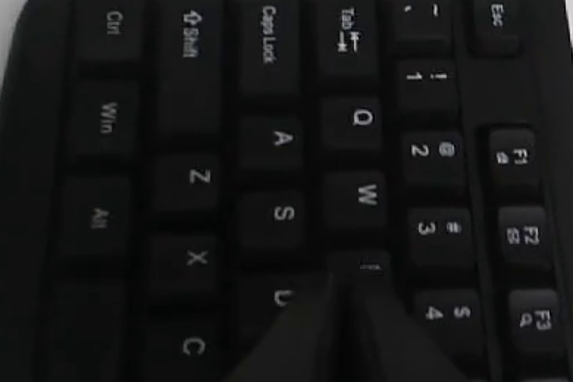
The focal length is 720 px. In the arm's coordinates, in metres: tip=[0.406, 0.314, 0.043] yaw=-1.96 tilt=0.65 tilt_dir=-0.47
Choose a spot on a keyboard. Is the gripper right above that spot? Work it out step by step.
Keyboard: at (212, 141)
Where the gripper would land: (321, 365)
Gap right in the picture ≈ -0.028 m
Gap up in the picture ≈ 0.049 m
Picture right, in the arm's axes = (cos(yaw), sin(yaw)) = (cos(-1.96), sin(-1.96)) = (-0.379, -0.925)
Picture up, in the arm's axes = (-sin(yaw), cos(yaw)) = (0.925, -0.379)
Move = gap right × picture right + gap up × picture up = -0.028 × (-0.379, -0.925) + 0.049 × (0.925, -0.379) = (0.056, 0.007) m
New position = tip + move = (0.406, 0.314) + (0.056, 0.007) = (0.462, 0.321) m
Length of the move = √(0.056² + 0.007²) = 0.056 m
Lined up (within 0.02 m)? 0.056 ≥ 0.02, so no
